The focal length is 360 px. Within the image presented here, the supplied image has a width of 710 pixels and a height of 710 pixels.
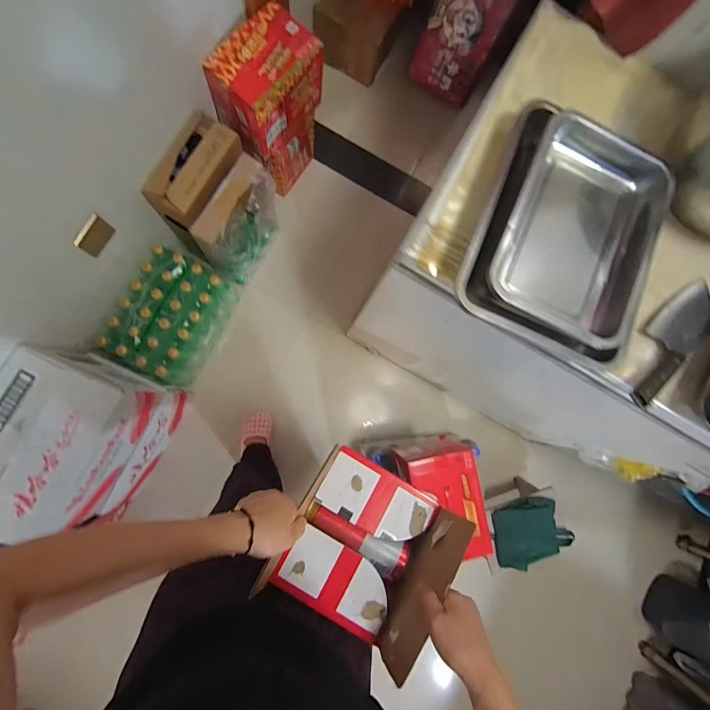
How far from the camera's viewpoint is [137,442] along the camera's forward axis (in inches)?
39.24

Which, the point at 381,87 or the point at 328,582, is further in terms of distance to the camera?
the point at 381,87

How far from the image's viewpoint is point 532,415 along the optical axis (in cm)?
126.3

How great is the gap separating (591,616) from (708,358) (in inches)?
53.19

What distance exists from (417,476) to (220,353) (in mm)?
832

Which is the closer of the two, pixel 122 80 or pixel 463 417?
pixel 122 80

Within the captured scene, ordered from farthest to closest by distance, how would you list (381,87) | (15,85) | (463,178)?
(381,87) → (15,85) → (463,178)

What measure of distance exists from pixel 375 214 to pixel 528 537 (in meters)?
1.289

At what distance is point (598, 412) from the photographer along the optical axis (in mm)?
1117

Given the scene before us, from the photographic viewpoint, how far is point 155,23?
0.794m

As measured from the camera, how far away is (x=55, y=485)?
776 mm

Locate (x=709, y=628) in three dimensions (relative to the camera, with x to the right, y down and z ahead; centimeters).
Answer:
(111.6, 86.2, 114.9)

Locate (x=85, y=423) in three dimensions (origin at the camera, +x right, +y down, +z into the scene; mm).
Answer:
(-583, 148, 789)

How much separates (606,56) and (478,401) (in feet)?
3.244

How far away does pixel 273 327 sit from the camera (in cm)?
136.6

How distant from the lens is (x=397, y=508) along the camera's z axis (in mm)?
527

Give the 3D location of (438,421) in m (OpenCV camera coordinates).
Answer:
(0.317, 0.252, 1.377)

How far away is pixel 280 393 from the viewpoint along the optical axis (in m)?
1.332

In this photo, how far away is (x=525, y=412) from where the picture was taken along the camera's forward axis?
1.274 m

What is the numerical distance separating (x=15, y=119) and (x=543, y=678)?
2223mm

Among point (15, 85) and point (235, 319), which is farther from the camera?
point (235, 319)

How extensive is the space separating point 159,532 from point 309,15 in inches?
63.19

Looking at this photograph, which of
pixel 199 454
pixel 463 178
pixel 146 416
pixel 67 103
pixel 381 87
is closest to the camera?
pixel 463 178
